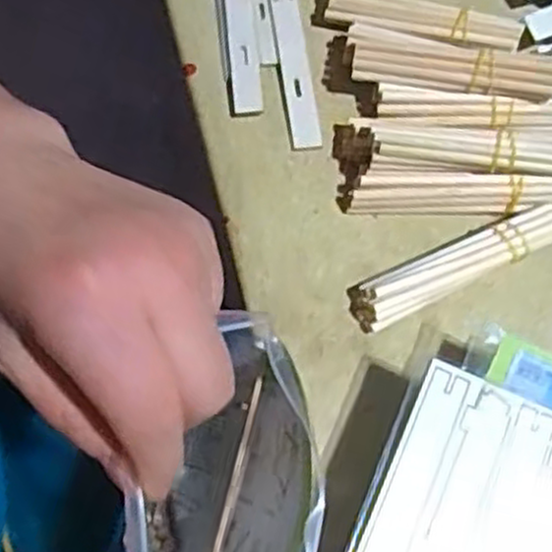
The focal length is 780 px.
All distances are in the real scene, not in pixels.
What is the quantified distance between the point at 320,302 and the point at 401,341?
4.3cm

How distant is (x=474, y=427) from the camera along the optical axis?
31.5cm

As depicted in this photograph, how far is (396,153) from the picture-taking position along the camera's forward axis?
1.230 ft

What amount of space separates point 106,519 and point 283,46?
12.30 inches

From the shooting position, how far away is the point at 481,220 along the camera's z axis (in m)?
0.388

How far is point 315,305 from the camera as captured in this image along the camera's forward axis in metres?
0.373

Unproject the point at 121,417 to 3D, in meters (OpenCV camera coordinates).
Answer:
(-0.046, 0.042, 0.230)

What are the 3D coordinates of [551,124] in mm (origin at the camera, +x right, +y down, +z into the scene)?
(136, -75, 392)

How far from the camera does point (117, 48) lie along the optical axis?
0.490m

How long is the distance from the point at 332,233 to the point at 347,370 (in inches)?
2.79

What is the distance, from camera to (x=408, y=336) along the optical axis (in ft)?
1.213

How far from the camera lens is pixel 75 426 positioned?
0.839 ft

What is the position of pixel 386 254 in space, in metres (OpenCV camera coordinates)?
(0.054, -0.011, 0.385)

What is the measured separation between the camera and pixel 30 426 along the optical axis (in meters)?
0.493

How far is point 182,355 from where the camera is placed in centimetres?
24.1
